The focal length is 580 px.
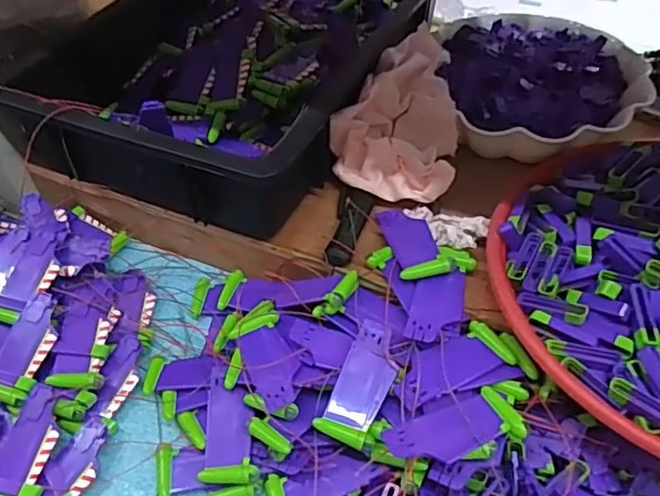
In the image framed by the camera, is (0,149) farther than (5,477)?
Yes

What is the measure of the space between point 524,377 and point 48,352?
14.40 inches

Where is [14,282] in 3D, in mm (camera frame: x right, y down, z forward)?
(-274, 30, 483)

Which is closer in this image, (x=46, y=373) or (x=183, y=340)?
(x=46, y=373)

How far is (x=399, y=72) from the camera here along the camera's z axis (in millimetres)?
549

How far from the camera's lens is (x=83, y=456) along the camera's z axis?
0.417m

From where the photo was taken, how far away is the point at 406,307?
1.456ft

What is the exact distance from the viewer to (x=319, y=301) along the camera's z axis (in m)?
0.460

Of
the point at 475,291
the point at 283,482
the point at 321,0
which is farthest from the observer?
the point at 321,0

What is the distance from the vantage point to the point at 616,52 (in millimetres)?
609

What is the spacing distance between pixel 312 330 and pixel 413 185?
160 mm

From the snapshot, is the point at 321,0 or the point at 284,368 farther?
the point at 321,0

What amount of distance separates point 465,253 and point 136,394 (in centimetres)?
29.1

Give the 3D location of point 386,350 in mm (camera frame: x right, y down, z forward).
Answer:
(40, 74, 417)

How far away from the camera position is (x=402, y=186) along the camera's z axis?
0.513 metres

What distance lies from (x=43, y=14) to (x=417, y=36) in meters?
0.417

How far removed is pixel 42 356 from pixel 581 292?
0.418 m

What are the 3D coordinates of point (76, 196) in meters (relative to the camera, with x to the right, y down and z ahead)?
(-0.258, -0.052, 0.572)

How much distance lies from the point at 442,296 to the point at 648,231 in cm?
15.7

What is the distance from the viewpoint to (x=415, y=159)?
50.3cm

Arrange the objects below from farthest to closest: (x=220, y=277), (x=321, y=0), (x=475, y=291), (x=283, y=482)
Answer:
(x=321, y=0), (x=220, y=277), (x=475, y=291), (x=283, y=482)

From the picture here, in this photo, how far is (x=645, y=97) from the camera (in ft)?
1.824

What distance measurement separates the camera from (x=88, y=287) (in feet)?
1.670
